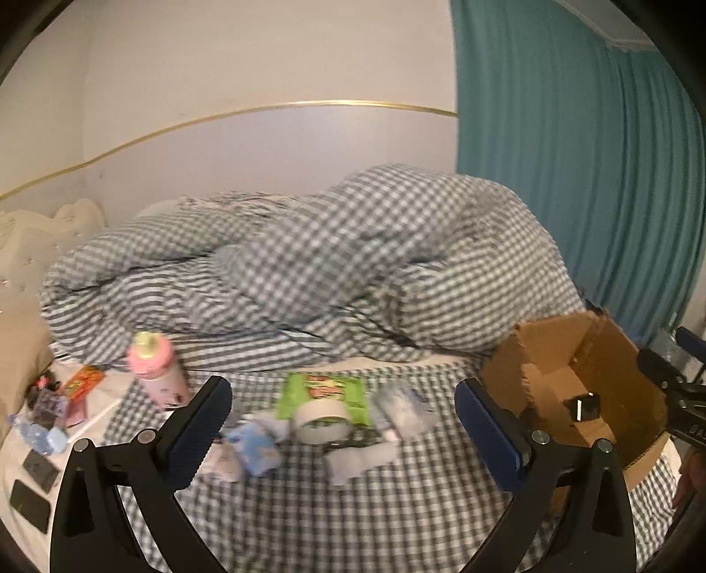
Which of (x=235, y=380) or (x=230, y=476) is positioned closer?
(x=230, y=476)

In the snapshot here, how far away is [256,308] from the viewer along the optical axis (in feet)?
1.401

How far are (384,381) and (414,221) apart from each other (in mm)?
278

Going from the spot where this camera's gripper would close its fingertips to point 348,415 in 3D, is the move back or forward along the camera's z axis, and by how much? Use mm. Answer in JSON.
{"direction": "forward", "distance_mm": 220}

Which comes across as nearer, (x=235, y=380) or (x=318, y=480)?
(x=318, y=480)

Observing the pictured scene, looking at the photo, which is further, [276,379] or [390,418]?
[276,379]

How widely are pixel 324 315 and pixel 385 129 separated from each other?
995mm

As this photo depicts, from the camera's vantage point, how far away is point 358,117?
3.300ft

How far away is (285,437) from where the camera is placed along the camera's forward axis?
0.355 meters

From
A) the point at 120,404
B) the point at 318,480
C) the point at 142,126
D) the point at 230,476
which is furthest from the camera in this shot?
the point at 142,126

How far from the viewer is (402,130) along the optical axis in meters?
1.041

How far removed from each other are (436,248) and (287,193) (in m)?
0.938

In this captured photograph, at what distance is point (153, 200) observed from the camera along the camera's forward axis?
43.47 inches

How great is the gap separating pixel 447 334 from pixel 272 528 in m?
0.416

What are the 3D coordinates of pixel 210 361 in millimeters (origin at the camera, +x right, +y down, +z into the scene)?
(-248, 112, 460)

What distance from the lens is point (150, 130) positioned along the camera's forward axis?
0.908m

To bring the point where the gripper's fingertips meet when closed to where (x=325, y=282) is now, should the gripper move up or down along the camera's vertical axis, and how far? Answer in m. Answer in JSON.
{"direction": "up", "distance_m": 0.065}

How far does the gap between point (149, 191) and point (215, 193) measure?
0.411 metres

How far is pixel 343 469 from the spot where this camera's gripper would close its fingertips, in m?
0.240

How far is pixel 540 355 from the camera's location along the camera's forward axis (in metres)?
0.386

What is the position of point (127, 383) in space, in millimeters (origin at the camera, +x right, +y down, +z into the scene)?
(-465, 177, 433)

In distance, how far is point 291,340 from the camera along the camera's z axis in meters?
0.490

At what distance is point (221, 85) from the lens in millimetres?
857

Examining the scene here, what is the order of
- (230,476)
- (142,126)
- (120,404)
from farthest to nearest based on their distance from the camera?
(142,126), (120,404), (230,476)

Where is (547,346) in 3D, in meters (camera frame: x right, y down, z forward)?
(0.361, 0.079, 0.376)

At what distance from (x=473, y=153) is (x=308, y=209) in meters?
1.218

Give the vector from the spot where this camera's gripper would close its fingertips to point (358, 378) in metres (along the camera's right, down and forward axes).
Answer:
(0.029, 0.102, 0.342)
